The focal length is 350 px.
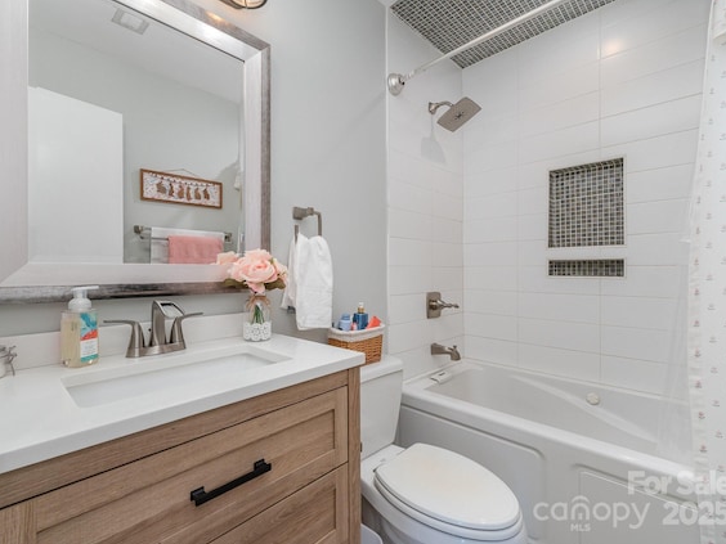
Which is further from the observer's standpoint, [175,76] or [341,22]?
[341,22]

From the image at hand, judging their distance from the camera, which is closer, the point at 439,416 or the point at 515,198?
the point at 439,416

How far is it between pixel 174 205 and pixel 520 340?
1.98 m

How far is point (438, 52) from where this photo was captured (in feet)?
7.19

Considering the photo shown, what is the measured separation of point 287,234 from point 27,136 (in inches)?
30.5

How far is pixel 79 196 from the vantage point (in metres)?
0.91

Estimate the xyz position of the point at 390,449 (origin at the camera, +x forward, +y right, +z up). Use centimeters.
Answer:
(146, 11, -74)

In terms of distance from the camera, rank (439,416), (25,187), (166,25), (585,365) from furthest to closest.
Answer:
(585,365) → (439,416) → (166,25) → (25,187)

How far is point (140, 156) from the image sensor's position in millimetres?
1011

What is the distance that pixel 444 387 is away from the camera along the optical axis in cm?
198

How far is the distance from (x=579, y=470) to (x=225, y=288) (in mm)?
1364

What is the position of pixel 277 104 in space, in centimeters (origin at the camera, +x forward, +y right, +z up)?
(134, -33, 65)

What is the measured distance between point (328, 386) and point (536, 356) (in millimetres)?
1657

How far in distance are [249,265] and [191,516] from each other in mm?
672

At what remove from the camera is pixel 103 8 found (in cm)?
96

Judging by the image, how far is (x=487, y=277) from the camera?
2.28 metres

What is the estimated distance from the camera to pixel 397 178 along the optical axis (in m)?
1.88

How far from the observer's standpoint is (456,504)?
1.02 meters

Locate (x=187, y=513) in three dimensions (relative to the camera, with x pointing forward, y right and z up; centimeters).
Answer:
(60, -31, -43)

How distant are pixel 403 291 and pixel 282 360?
1.06m

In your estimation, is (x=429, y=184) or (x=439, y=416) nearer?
(x=439, y=416)

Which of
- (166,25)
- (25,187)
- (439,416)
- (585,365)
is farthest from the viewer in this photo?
(585,365)

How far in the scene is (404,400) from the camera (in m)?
1.71
